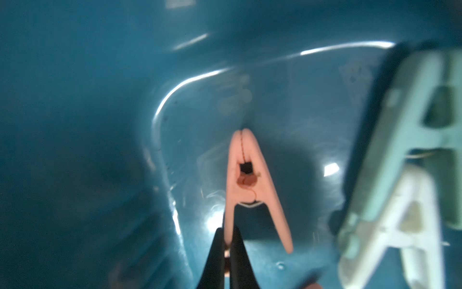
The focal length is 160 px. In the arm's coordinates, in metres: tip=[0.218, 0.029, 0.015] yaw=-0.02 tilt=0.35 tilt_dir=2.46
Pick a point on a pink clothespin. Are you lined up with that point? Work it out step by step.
Pink clothespin: pixel (251, 190)
Going straight down, the gripper lands at: (229, 233)
Error right in the picture ~ 0.012 m
Error up in the picture ~ 0.033 m
Picture right, in the arm's axes = (cos(yaw), sin(yaw)) = (cos(-0.02), sin(-0.02)) = (1.000, -0.020)
Picture up, in the arm's axes = (-sin(yaw), cos(yaw)) = (0.020, 1.000)
Move = error right * picture right + error up * picture up = 0.012 * (1.000, -0.020) + 0.033 * (0.020, 1.000) = (0.013, 0.033) m
Target = tip + move = (0.218, 0.029) + (0.013, 0.033) = (0.231, 0.062) m
Distance to move = sqrt(0.013**2 + 0.033**2) = 0.035 m
Lined up (within 0.02 m)? 0.035 >= 0.02, so no
